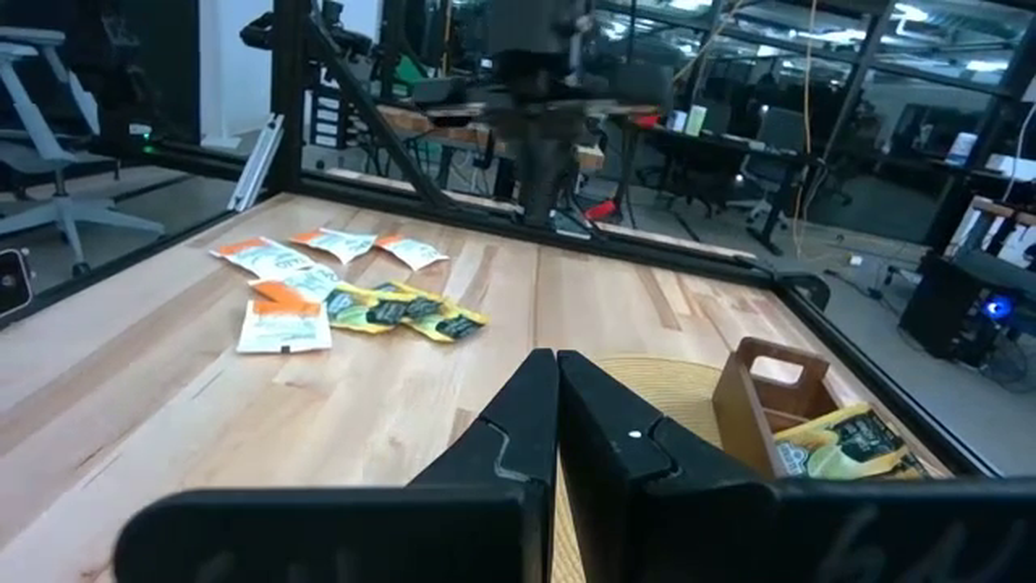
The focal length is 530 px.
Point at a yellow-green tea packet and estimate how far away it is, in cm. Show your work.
Pixel: (365, 310)
Edge pixels: (325, 303), (404, 316)
Apparent size = sqrt((404 - 325)^2 + (316 - 303)^2) = 80 px
Real size: about 7.1 cm
Distance = focal length * real size / apparent size = 530 * 7.1 / 80 = 47.0 cm
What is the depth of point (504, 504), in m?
0.03
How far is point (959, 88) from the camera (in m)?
3.56
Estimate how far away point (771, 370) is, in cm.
49.3
